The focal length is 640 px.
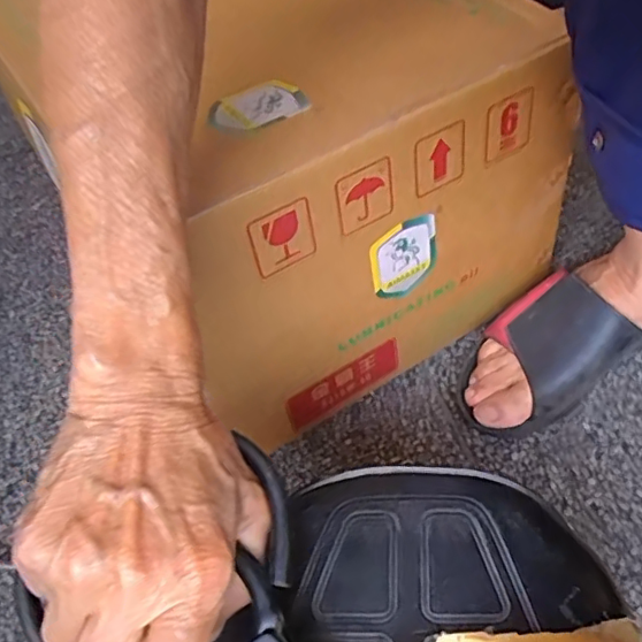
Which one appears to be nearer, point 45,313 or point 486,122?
point 486,122

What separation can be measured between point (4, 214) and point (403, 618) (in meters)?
0.662

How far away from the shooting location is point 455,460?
0.467 m

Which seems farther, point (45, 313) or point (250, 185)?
point (45, 313)

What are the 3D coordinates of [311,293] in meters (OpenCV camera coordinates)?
(-0.005, -0.016, 0.404)

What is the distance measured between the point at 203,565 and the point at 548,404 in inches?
11.83

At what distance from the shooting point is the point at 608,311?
441 millimetres

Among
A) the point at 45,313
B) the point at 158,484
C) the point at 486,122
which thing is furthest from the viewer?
the point at 45,313

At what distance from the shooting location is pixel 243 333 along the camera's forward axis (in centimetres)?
39.1

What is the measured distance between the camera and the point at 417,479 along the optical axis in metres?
0.300

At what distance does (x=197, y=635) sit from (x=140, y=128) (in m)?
0.185

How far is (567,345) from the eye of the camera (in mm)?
447

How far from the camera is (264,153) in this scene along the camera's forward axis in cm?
35.0

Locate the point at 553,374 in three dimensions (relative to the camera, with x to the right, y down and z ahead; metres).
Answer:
(0.167, 0.039, 0.447)

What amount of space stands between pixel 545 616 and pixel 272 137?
0.898 feet

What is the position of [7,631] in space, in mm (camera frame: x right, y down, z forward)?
(-205, 205, 437)

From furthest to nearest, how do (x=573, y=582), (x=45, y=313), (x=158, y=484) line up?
(x=45, y=313), (x=573, y=582), (x=158, y=484)

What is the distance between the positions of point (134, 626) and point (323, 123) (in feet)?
0.872

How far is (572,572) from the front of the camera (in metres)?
0.273

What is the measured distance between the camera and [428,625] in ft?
0.838

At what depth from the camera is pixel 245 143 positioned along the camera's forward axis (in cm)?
35.8

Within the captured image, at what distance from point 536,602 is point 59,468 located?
0.649ft

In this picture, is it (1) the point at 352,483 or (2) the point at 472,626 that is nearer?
(2) the point at 472,626
